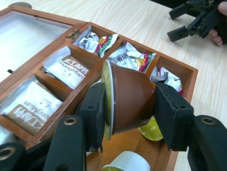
Pixel <0, 75> appears at a camera distance of 241 millimetres.
The wooden box at pixel <181, 76> appears at a camera distance of 238 millimetres.
The brown coffee capsule at pixel <130, 97> appears at a camera distance of 90 millimetres.
